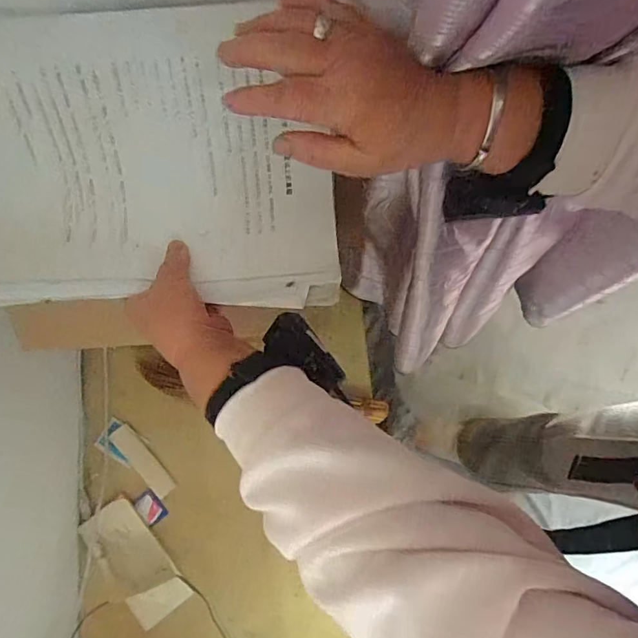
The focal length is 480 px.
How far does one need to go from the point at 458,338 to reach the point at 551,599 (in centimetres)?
52.1

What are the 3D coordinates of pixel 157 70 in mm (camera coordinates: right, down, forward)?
(-117, -178, 345)

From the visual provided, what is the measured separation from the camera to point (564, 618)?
16.4 cm

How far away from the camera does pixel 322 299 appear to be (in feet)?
1.232

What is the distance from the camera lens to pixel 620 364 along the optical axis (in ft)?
3.103

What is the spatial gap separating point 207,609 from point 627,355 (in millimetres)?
867

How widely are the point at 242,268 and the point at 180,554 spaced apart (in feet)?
1.412

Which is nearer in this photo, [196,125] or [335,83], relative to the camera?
[335,83]

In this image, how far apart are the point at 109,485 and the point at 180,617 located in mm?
194

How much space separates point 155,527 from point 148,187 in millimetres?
454

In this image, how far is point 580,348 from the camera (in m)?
0.952

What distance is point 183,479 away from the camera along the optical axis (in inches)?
25.25

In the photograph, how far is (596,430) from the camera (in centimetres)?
58.7

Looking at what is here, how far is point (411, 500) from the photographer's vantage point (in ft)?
0.774

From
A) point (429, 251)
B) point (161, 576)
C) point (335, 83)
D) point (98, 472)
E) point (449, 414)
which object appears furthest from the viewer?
point (449, 414)

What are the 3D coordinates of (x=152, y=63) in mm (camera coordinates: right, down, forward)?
(-120, -182, 342)

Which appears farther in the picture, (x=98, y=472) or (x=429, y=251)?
(x=98, y=472)

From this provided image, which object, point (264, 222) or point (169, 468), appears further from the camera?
point (169, 468)

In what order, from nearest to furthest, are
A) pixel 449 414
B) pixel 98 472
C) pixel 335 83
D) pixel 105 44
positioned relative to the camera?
pixel 335 83, pixel 105 44, pixel 98 472, pixel 449 414

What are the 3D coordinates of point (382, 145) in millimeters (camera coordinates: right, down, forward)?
(36, -100, 283)

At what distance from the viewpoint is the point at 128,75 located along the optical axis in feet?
1.134

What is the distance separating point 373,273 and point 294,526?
462 mm

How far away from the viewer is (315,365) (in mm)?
339
